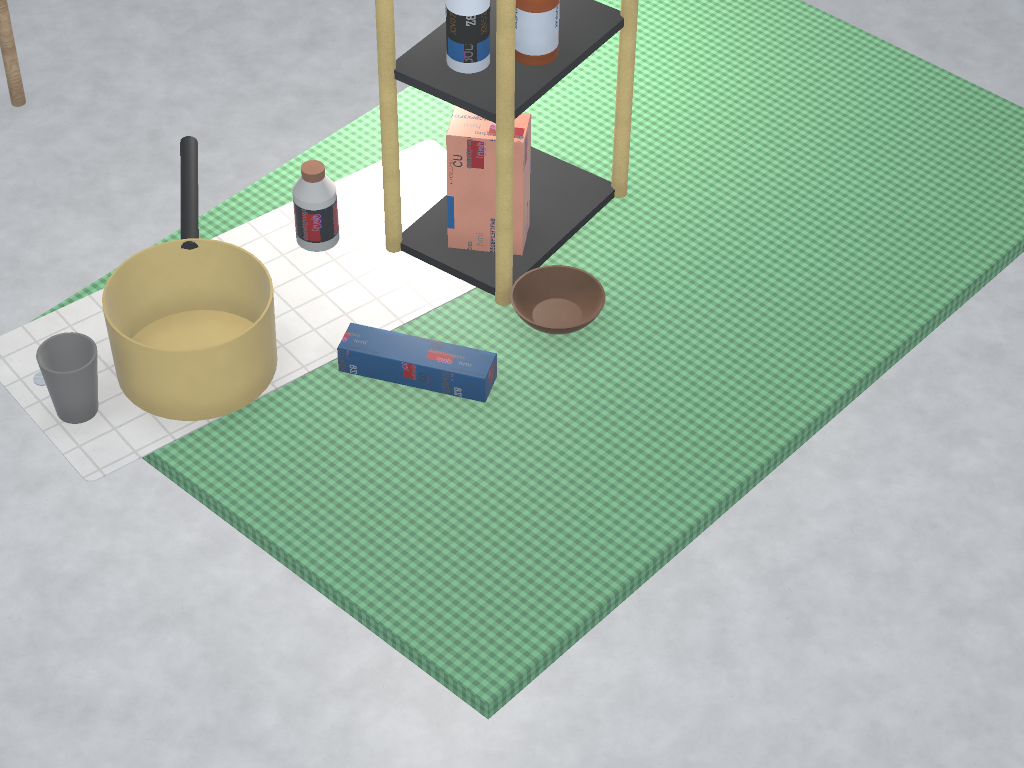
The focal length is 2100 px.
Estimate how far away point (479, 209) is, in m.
2.642
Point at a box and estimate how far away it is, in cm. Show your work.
Position in the image: (417, 362)
Edges: (339, 345), (495, 379)
Apparent size = sqrt((495 - 339)^2 + (379 - 345)^2) = 160 px
Actual size: about 19.3 cm
Distance from the camera = focal length * actual size / apparent size = 2100 * 19.3 / 160 = 253.3 cm
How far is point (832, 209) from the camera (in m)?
2.779
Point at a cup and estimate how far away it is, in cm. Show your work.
Position in the image: (70, 375)
Edges: (67, 332), (67, 422)
Apparent size = 422 - 332 = 90 px
Actual size: about 10.6 cm
Distance from the camera = focal length * actual size / apparent size = 2100 * 10.6 / 90 = 247.3 cm
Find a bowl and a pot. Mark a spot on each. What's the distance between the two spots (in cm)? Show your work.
Bowl: pixel (557, 299), depth: about 264.1 cm
Pot: pixel (191, 314), depth: about 261.2 cm
Offset in the image plane: about 45.5 cm
Depth offset = 264.1 - 261.2 = 2.9 cm
Straight-line distance = sqrt(offset in the image plane^2 + depth offset^2) = sqrt(45.5^2 + 2.9^2) = 45.6 cm
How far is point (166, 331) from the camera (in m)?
2.590
